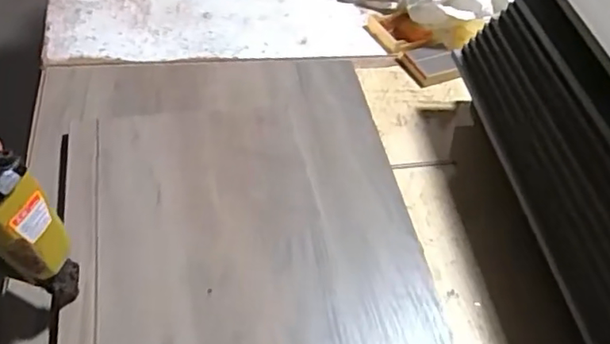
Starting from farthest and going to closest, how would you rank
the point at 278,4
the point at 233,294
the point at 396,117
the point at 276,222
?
the point at 278,4 → the point at 396,117 → the point at 276,222 → the point at 233,294

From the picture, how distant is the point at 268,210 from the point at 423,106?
268mm

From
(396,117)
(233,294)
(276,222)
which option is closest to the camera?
(233,294)

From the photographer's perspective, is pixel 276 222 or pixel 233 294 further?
pixel 276 222

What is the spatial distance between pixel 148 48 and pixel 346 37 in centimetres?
26.2

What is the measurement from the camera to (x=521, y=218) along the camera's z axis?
0.58 metres

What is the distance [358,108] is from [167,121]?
22.4 cm

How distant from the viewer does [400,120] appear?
677 mm

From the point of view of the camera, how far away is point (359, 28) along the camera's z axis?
31.15 inches

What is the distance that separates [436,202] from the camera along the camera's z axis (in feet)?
1.96

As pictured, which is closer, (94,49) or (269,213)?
(269,213)

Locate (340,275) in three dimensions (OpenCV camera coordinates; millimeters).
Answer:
(33, 93, 513)

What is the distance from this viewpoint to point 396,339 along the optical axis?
48.5cm

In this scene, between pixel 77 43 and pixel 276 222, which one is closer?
pixel 276 222

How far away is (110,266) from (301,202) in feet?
0.60

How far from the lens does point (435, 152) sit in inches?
25.87

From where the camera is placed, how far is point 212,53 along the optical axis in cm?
71.6

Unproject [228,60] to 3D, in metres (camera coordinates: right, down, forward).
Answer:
(-0.097, -0.141, 0.713)

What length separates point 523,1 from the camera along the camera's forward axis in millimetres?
574

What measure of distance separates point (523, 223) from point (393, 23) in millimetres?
361

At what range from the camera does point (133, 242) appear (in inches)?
19.56

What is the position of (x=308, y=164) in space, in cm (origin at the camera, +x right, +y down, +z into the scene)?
(0.4, -0.8, 58.6)

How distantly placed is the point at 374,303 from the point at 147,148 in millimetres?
273
